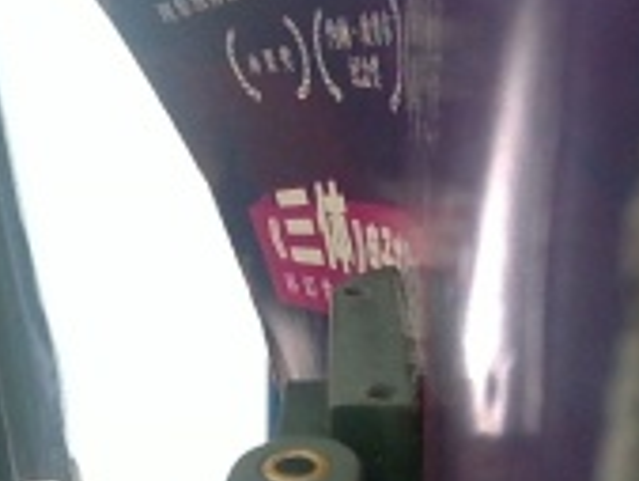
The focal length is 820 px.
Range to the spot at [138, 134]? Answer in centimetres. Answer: 168.5
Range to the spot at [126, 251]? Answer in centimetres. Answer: 174.7
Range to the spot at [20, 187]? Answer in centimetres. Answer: 172.9
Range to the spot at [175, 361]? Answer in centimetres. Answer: 180.0
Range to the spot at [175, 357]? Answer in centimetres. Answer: 179.8
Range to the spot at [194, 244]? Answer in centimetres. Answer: 173.2
